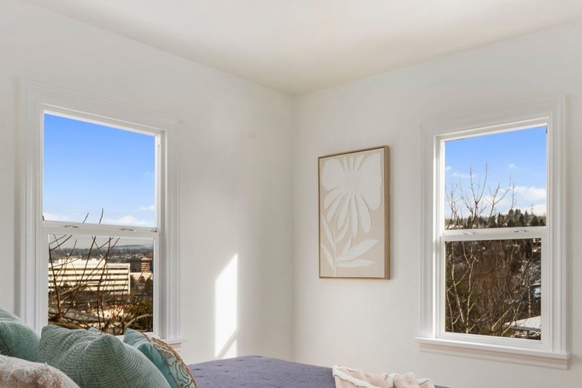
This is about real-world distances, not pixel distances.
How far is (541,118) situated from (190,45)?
2.15 metres

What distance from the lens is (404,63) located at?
3987 mm

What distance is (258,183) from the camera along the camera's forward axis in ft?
14.5

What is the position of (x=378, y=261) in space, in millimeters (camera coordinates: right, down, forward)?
(611, 472, 3990)

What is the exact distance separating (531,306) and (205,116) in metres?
2.44

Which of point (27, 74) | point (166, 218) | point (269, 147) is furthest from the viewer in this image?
point (269, 147)

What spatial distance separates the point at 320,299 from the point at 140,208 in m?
1.49

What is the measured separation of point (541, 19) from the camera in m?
3.21

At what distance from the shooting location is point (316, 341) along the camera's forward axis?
439 centimetres

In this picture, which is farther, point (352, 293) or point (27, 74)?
point (352, 293)

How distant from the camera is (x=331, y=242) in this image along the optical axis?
432 cm

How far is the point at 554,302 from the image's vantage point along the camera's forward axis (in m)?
3.14

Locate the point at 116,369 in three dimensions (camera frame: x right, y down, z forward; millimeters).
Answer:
(-396, 407, 1365)

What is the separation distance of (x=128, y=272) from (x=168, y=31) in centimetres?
144

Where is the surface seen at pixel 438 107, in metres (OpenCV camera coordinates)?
(0.98, -0.56, 3.83)

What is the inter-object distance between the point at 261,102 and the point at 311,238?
1091 mm

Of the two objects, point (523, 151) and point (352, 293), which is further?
point (352, 293)

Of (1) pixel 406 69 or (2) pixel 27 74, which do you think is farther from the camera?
(1) pixel 406 69

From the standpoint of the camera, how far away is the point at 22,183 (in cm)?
318

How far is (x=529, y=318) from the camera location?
3291mm

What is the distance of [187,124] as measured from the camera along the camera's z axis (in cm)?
398

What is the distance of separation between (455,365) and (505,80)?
1.79m

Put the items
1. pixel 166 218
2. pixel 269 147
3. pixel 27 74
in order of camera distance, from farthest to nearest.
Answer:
pixel 269 147, pixel 166 218, pixel 27 74
